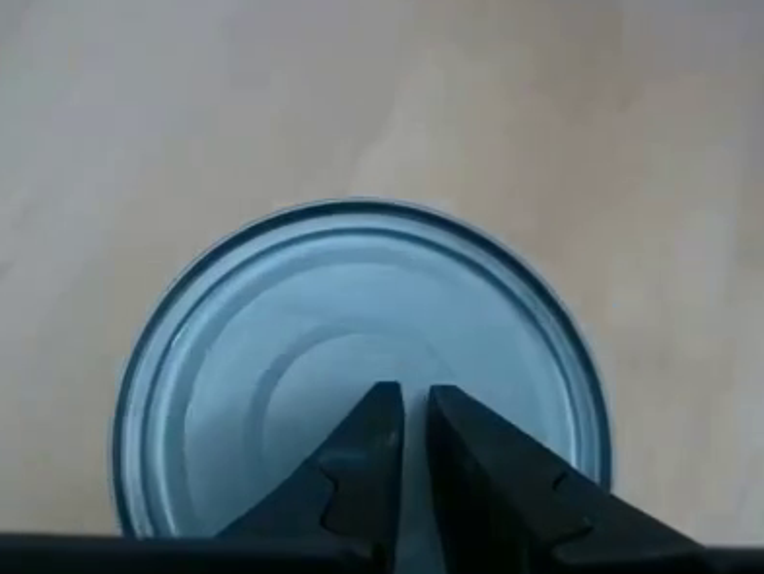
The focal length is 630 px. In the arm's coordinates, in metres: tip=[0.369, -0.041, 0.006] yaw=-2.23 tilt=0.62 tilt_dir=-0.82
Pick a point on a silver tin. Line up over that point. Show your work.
Silver tin: at (313, 349)
Where the gripper would land: (379, 426)
Offset right in the image ~ -0.013 m
Offset up in the image ~ 0.017 m
Image right, in the arm's axes = (cos(yaw), sin(yaw)) = (cos(-2.23), sin(-2.23)) = (-0.612, -0.790)
Image up, in the arm's axes = (-sin(yaw), cos(yaw)) = (0.790, -0.612)
Move = offset right * image right + offset up * image up = -0.013 * (-0.612, -0.790) + 0.017 * (0.790, -0.612) = (0.021, 0.000) m
Target = tip + move = (0.369, -0.041) + (0.021, 0.000) = (0.390, -0.041) m
Length of the move = sqrt(0.021**2 + 0.000**2) = 0.021 m
Lined up before moving (within 0.02 m)? 0.021 >= 0.02, so no
